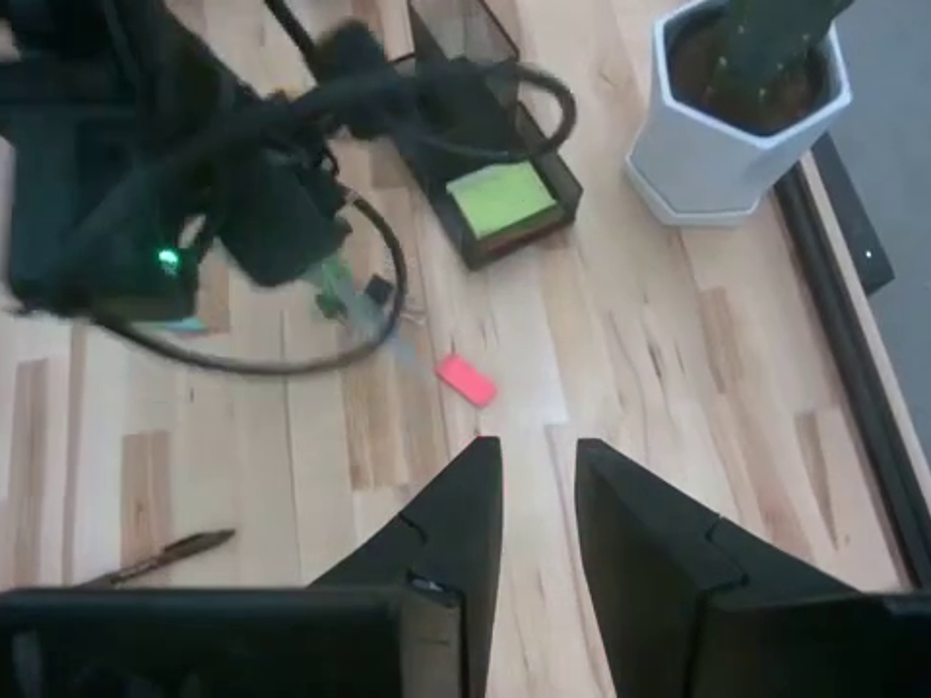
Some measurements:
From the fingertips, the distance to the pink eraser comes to 0.40 metres.
